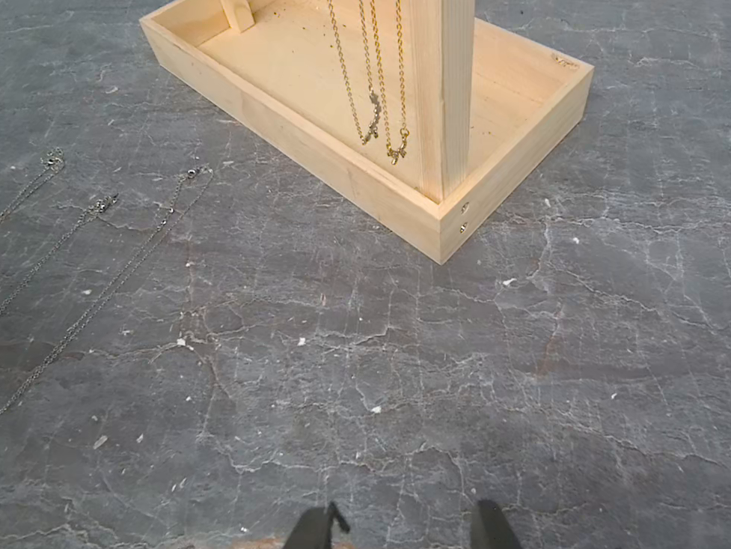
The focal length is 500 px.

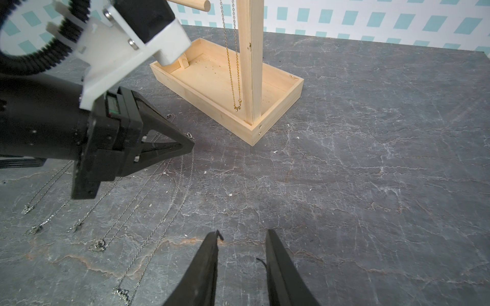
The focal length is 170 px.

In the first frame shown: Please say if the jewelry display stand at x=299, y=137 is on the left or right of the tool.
left
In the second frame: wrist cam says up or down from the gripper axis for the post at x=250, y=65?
up
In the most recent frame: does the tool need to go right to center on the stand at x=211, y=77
no
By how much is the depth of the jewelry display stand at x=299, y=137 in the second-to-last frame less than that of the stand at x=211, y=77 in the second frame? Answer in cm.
8.7cm
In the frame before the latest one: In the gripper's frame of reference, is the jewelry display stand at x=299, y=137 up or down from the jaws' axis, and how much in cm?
up by 1.1cm
